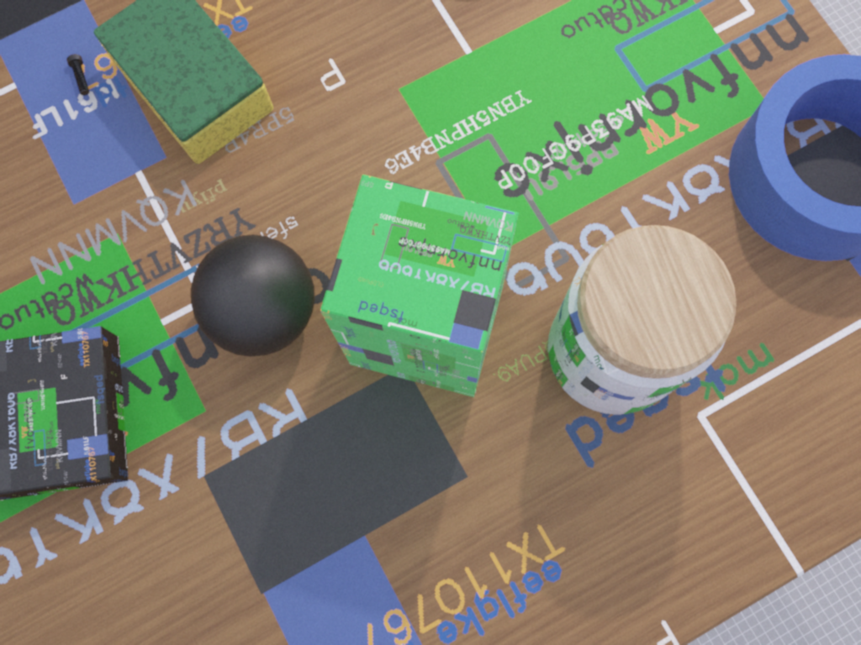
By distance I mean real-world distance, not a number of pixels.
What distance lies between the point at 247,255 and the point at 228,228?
0.079 m

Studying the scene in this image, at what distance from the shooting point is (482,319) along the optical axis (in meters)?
0.385

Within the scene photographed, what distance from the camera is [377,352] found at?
1.469ft

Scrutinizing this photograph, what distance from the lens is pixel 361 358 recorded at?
47.7 cm

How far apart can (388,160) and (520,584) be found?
0.258 metres

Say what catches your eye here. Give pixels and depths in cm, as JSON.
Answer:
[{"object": "bolt", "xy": [78, 73], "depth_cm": 54.8}, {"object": "ball", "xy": [252, 296], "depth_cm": 45.2}]

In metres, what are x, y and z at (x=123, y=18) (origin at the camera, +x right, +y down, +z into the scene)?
(-0.182, -0.180, 0.523)

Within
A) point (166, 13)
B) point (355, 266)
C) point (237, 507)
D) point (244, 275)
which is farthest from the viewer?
point (166, 13)

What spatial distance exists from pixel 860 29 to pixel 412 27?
95.6 centimetres

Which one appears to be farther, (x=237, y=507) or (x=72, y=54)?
(x=72, y=54)

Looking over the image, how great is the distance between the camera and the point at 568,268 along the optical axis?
0.519 m

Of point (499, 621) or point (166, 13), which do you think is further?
point (166, 13)

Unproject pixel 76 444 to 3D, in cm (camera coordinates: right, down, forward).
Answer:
(-18.8, 6.5, 47.2)

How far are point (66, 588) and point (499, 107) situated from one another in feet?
1.222

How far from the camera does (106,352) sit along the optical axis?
49.0cm

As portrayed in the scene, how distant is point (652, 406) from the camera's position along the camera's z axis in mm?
499

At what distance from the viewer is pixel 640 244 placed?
1.318 feet

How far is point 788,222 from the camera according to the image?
489 millimetres
